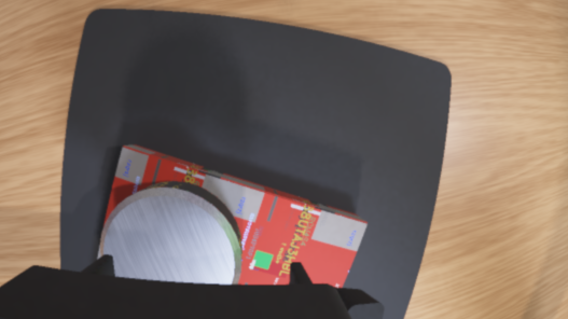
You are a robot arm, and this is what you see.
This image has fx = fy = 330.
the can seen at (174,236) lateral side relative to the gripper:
left
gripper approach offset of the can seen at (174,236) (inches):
1
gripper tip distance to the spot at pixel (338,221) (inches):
4
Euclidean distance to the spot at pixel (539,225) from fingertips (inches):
13
